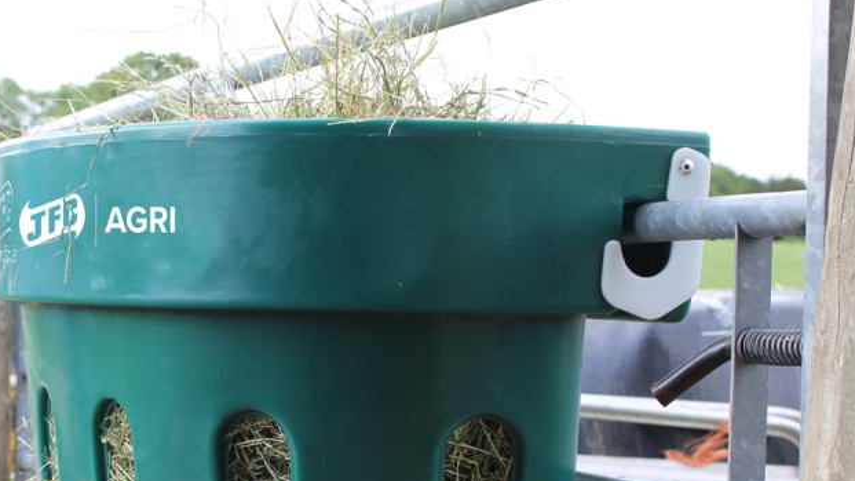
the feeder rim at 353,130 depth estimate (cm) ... 128.2
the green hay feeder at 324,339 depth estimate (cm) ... 131.5
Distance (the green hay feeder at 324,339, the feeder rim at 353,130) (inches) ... 7.2
